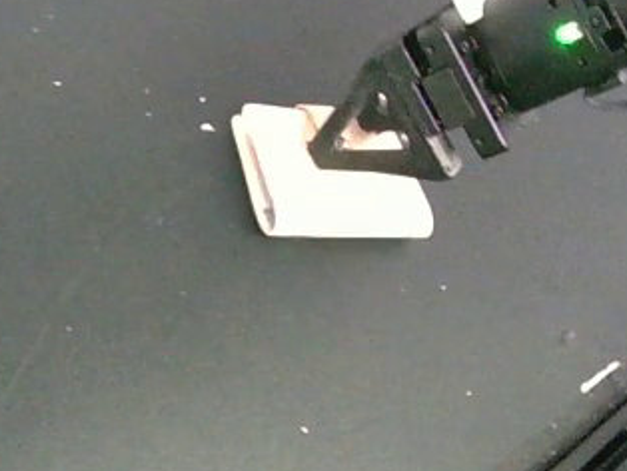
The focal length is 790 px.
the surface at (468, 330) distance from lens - 44.5 centimetres
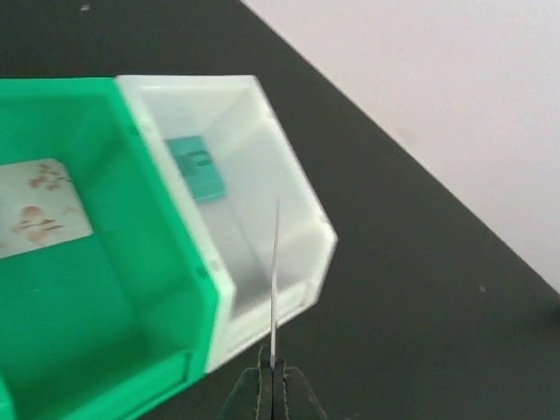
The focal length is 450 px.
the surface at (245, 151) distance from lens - 36.1 centimetres
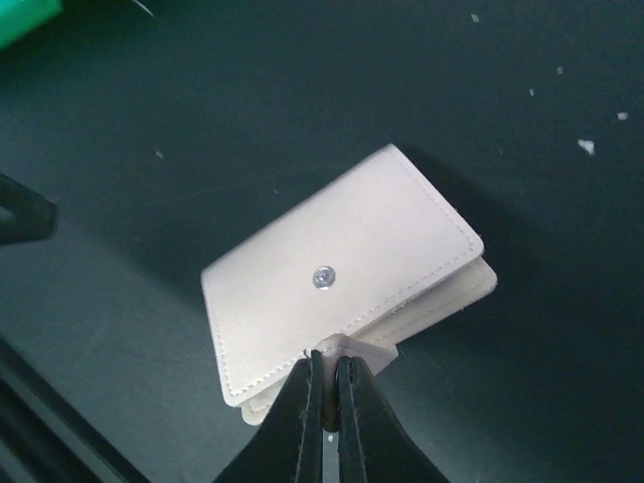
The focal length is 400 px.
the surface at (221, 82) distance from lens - 22.1 centimetres
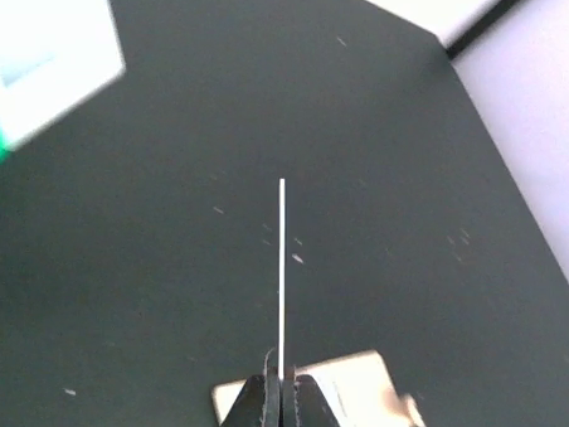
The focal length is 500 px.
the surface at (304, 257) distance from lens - 42.3 centimetres
